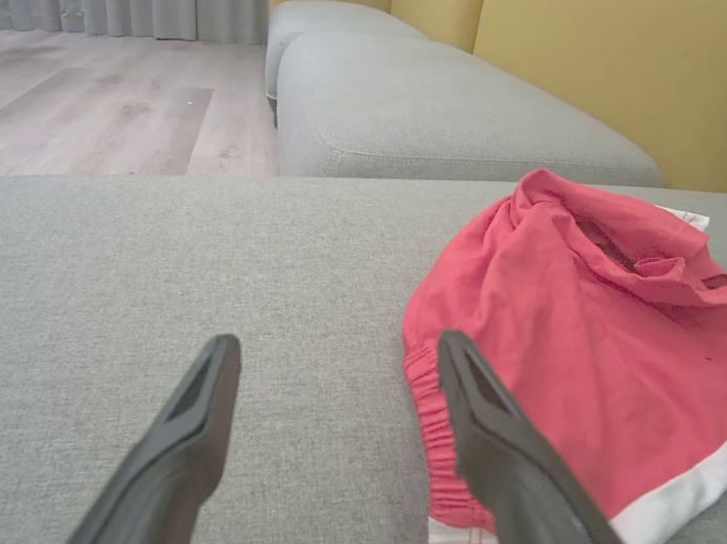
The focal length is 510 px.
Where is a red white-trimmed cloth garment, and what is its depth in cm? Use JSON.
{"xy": [638, 351], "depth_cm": 26.4}
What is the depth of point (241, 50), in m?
3.259
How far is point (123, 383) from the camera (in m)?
0.240
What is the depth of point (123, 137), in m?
1.662
